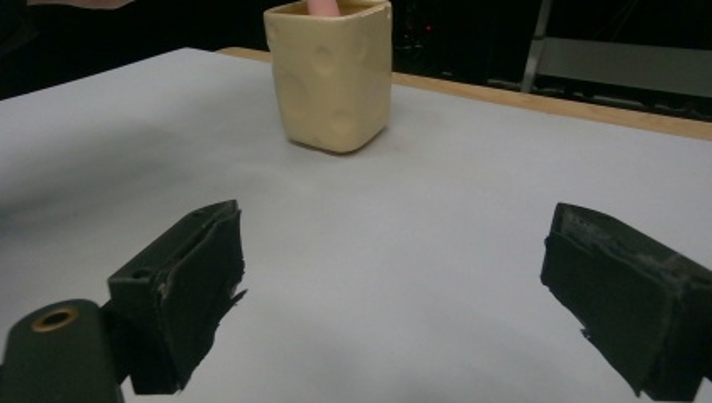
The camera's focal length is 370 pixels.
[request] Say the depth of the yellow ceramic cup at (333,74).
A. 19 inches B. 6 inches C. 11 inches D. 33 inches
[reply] C
